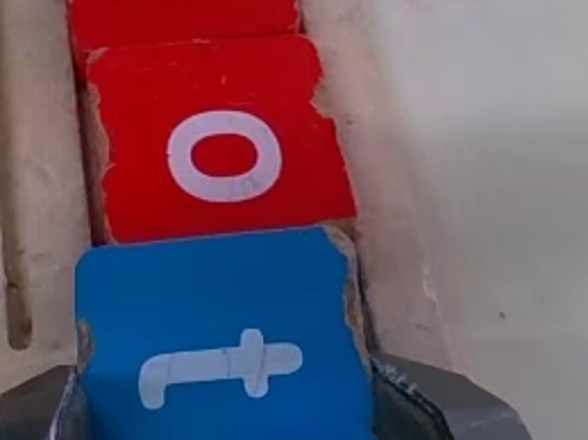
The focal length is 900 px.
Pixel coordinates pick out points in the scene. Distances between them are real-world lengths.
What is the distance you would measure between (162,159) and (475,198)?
4.1 centimetres

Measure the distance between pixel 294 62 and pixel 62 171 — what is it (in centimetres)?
3.4

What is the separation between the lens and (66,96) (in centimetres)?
12.0

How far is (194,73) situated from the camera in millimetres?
121

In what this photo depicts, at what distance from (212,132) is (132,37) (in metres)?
0.018

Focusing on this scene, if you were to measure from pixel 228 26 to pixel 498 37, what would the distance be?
0.039m

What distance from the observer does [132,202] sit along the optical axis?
0.364ft

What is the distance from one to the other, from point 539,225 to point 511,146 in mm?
12

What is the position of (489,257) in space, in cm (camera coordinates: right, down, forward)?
(2.4, 0.5, 12.0)

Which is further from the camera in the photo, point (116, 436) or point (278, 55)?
point (278, 55)

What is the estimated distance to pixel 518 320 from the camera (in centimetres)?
11.7

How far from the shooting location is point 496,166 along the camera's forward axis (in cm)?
12.6

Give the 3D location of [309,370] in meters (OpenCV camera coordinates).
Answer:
(0.002, 0.016, 0.094)

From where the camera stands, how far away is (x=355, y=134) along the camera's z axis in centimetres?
12.4

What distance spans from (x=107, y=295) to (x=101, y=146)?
0.026m

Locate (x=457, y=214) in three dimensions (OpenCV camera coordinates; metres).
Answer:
(0.021, 0.000, 0.122)

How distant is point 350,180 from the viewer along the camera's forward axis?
11.9 centimetres

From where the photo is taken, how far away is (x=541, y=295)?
11.9cm

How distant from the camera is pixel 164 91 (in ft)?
0.391

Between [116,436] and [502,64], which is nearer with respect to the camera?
[116,436]
